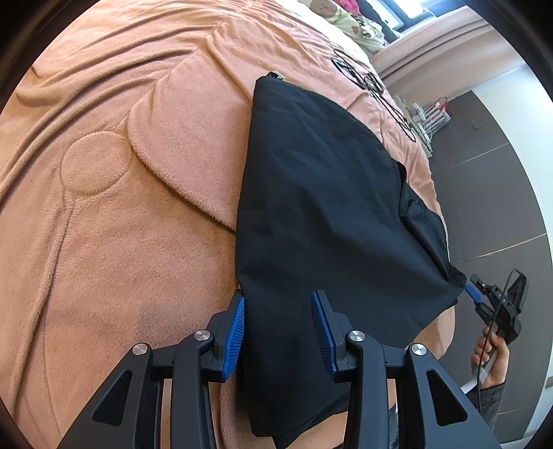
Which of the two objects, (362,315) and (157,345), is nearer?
(157,345)

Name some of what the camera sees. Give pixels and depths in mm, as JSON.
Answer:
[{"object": "orange blanket", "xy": [114, 242], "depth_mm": 92}, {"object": "pants", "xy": [321, 207], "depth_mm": 146}]

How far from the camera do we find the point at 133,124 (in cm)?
10.8

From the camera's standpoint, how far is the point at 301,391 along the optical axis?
10.5 cm

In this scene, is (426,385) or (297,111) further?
(297,111)

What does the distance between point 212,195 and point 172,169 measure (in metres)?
0.03

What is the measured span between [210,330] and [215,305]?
41mm

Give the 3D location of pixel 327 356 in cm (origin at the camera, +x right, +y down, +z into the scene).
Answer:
(2.0, 4.5, 7.2)

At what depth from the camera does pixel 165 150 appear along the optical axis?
0.12 meters

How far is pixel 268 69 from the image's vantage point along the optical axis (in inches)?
8.79

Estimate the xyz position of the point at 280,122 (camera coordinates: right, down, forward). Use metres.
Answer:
(0.003, -0.095, 0.153)

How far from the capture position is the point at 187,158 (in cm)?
13.0

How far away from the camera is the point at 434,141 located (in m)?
1.24

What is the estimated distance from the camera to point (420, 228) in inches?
8.61

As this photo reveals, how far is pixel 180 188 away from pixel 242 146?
0.07 meters

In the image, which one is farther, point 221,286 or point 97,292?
point 221,286

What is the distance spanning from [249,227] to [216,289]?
0.140 ft

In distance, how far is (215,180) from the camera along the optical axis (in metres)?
0.14
